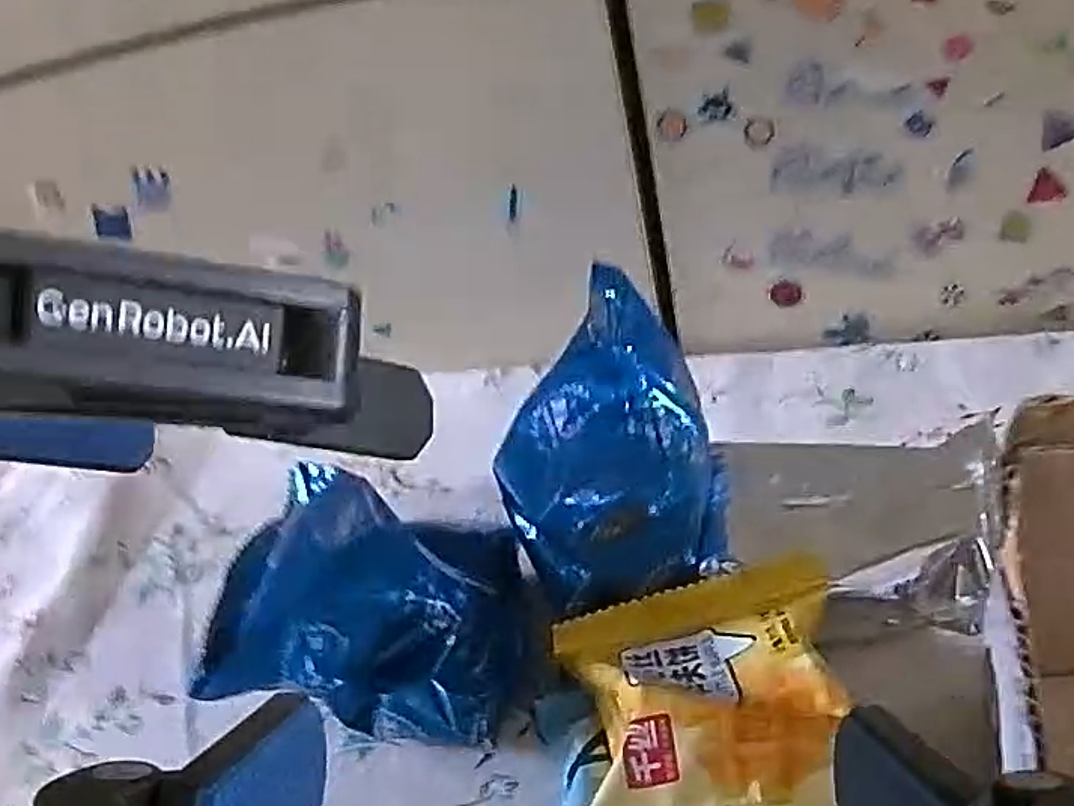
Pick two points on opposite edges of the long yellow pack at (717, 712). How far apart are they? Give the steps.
Physical size ≈ 5.1 cm
Endpoints: (603, 729), (846, 695)
Apparent size = sqrt((846 - 603)^2 + (729 - 695)^2) = 245 px
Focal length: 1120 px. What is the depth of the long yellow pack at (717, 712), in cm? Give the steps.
Depth = focal length * physical size / apparent size = 1120 * 5.1 / 245 = 23.3 cm
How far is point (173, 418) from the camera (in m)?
0.155
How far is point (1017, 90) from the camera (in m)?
0.326
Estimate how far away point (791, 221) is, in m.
0.367
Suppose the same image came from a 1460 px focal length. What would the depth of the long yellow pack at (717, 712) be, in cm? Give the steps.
Depth = focal length * physical size / apparent size = 1460 * 5.1 / 245 = 30.4 cm
